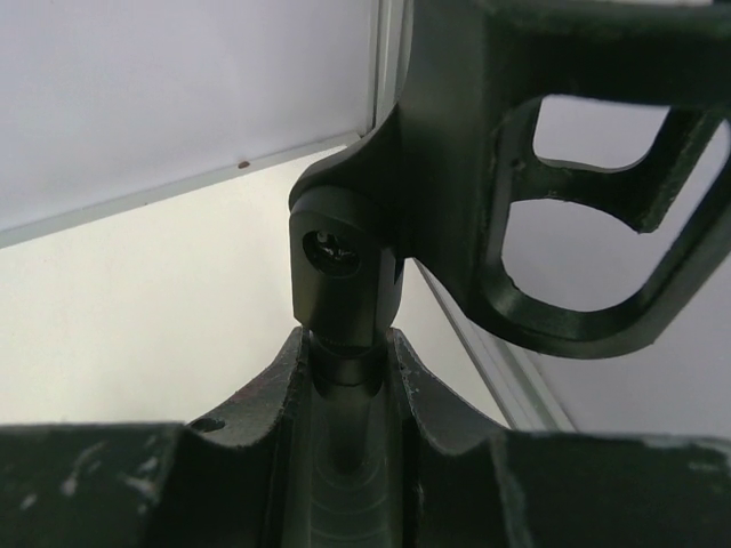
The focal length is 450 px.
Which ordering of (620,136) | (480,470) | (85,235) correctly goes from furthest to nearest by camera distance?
(85,235)
(620,136)
(480,470)

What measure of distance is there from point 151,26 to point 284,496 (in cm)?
29.6

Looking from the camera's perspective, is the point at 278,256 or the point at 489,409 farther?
the point at 278,256

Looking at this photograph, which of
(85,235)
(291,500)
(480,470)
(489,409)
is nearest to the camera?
(480,470)

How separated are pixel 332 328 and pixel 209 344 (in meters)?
0.198

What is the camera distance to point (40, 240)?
31.6 cm

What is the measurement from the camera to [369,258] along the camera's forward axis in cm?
8.8

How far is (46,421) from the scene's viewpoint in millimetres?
252

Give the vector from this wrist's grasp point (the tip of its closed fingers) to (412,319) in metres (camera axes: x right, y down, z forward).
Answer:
(0.035, 0.007, 0.142)

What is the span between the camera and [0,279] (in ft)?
0.979

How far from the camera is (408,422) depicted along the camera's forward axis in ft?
0.271

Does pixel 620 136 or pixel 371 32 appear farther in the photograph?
pixel 371 32

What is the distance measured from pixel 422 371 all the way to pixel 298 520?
4.2 cm

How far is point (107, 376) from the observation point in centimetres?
26.7

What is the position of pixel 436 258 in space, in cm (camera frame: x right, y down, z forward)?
(1.3, -0.4, 8.4)

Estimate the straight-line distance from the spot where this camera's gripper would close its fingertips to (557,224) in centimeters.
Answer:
15.5

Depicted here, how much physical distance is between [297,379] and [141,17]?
27.0cm

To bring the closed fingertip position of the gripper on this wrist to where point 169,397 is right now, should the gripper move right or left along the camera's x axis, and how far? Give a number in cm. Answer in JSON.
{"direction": "left", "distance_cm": 11.1}

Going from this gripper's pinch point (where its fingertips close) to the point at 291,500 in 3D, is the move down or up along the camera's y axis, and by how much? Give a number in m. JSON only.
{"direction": "down", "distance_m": 0.021}

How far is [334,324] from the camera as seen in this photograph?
0.343 ft

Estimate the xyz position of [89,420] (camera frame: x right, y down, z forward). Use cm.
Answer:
(-15.8, 8.2, 25.3)

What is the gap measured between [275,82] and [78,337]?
22.3 centimetres

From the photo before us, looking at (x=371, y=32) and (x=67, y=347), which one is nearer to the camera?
(x=67, y=347)

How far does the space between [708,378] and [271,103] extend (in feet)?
1.066

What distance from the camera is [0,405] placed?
25.7cm

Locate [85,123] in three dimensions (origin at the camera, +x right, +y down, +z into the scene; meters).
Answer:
(-0.190, -0.105, 0.300)

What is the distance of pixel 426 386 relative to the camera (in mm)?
95
